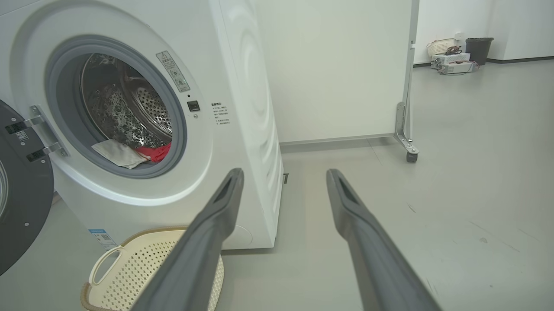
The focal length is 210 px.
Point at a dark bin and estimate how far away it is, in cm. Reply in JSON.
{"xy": [479, 49], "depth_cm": 222.2}
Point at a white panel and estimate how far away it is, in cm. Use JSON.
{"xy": [337, 64], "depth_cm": 89.1}
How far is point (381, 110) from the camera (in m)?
0.971
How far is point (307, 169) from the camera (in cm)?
101.4
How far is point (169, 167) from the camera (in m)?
0.518
